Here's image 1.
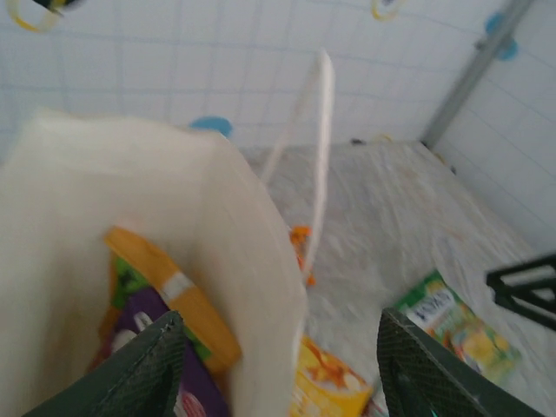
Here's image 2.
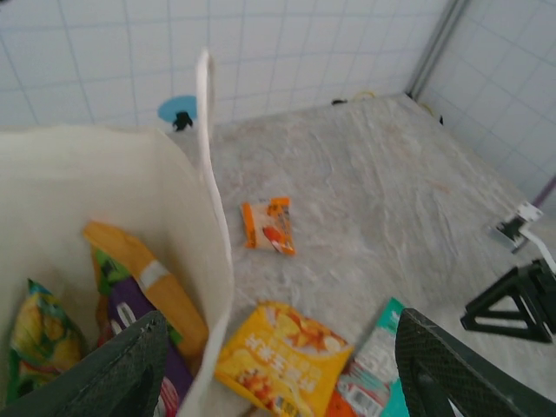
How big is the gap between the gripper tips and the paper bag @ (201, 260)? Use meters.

0.178 m

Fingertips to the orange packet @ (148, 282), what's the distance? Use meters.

0.230 m

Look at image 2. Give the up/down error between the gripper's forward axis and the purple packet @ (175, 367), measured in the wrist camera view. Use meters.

Down: 0.158 m

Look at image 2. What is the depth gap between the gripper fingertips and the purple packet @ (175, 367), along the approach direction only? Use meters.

0.109 m

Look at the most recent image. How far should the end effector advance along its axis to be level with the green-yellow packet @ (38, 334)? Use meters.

0.136 m

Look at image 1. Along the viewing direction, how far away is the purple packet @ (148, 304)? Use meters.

0.290 m

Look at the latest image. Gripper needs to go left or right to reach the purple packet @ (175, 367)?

Left

